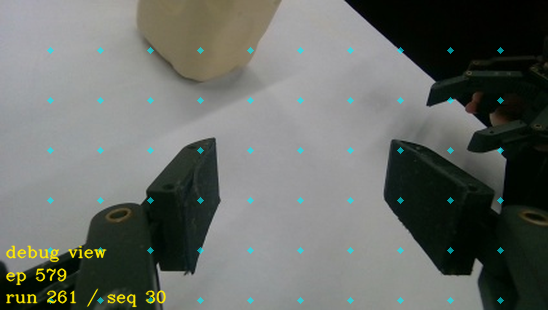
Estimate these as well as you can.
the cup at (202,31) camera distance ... 18.8 cm.
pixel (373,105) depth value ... 34.0 cm.
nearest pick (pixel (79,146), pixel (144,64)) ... Pixel (79,146).
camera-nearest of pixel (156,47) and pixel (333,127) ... Pixel (156,47).
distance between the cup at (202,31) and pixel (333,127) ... 15.4 cm.
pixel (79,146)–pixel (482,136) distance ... 30.0 cm.
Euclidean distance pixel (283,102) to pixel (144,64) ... 12.4 cm.
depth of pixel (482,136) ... 23.5 cm.
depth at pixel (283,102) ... 27.0 cm.
